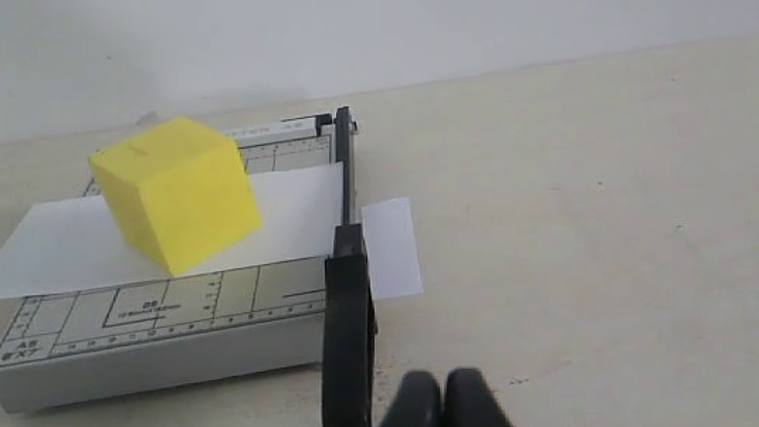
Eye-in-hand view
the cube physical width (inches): 3
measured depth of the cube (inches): 15
